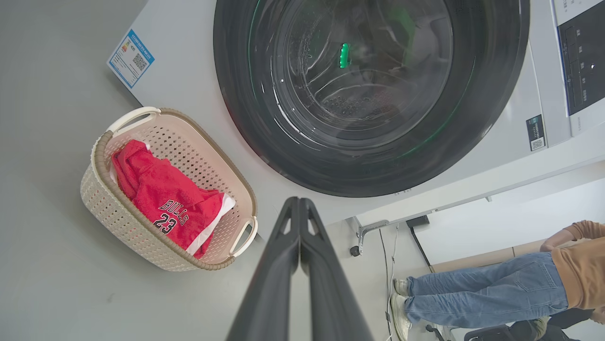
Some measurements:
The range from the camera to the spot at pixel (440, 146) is 15.3 inches.
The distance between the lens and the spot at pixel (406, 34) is 14.2 inches.
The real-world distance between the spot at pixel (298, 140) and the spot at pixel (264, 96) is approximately 3.9 inches.
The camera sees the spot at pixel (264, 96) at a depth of 16.6 inches.
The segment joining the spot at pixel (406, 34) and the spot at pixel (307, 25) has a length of 6.3 inches.
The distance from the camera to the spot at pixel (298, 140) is 17.6 inches.
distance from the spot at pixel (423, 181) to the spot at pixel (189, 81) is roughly 19.0 inches
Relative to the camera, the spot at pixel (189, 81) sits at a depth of 17.7 inches.
